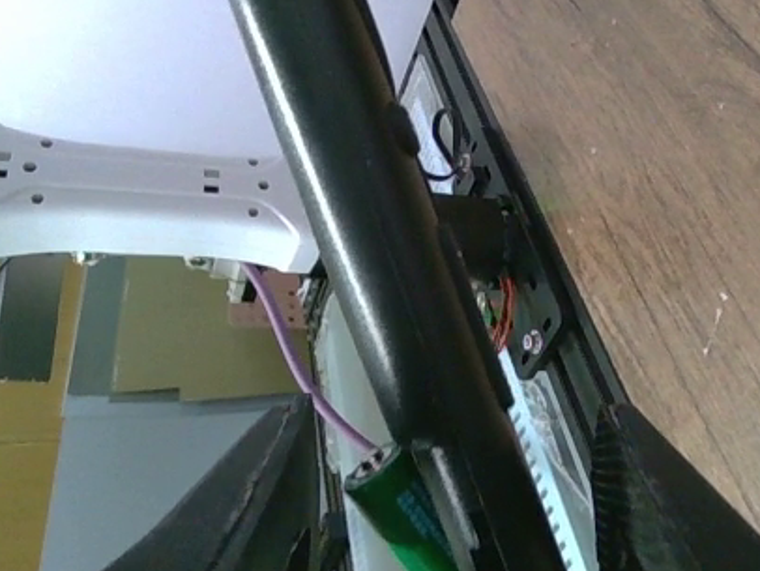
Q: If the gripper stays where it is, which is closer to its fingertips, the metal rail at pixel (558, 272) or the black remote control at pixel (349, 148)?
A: the black remote control
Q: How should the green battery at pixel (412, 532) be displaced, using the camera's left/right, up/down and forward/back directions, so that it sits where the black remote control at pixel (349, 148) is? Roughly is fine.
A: left: 0.01 m, up: 0.05 m and back: 0.01 m
